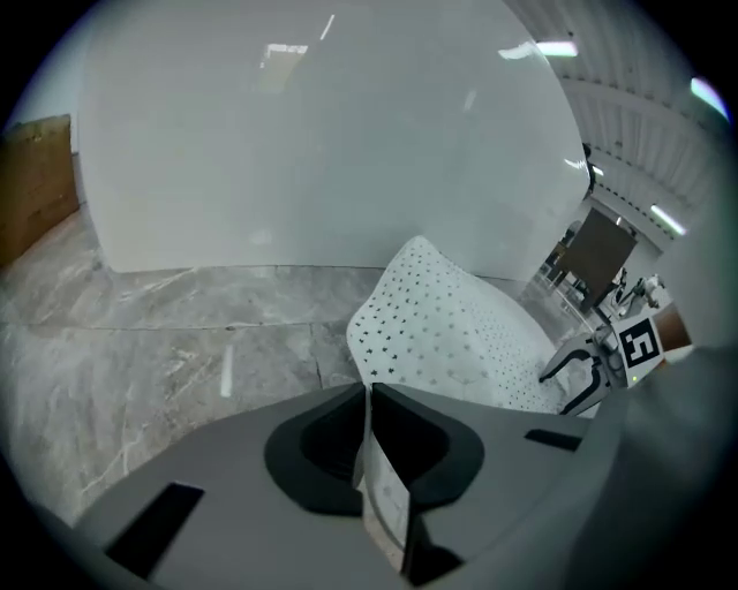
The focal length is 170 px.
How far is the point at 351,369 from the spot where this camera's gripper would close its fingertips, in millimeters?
56

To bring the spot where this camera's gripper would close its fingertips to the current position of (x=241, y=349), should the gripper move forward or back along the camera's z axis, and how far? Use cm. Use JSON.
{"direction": "forward", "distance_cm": 3.2}

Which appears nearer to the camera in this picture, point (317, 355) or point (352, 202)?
point (317, 355)

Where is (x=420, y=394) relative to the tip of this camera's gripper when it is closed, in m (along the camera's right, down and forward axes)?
(0.023, -0.001, -0.023)

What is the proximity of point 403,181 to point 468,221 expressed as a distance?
0.182 m

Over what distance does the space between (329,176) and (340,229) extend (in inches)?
3.01

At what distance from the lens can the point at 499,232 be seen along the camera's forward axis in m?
0.360

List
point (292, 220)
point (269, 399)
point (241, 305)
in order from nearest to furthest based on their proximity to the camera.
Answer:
point (269, 399) → point (241, 305) → point (292, 220)

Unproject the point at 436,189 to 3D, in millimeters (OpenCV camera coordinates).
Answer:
(116, -180, 243)

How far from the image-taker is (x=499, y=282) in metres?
0.488

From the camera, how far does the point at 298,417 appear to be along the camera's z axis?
0.212ft

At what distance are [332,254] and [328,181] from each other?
11.0cm

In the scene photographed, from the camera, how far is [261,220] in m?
0.197

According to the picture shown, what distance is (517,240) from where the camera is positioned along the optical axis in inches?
16.00

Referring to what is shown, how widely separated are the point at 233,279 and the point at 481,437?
280 mm

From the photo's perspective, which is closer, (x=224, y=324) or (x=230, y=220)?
(x=224, y=324)

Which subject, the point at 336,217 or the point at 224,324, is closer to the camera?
the point at 224,324

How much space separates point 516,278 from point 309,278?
0.760 meters

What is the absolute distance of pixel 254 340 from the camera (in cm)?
15.3

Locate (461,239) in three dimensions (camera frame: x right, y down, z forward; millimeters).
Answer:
(211, -134, 340)

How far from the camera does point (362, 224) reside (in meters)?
0.251

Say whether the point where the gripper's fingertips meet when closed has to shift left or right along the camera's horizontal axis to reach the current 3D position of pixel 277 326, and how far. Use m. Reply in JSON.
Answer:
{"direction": "left", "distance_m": 0.100}

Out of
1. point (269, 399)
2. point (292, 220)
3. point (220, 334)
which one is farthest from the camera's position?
point (292, 220)

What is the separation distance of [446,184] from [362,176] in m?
0.145

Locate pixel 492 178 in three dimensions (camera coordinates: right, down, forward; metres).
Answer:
(0.244, -0.235, 0.248)

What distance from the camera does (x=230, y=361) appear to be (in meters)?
0.130

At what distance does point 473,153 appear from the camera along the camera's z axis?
20.8 centimetres
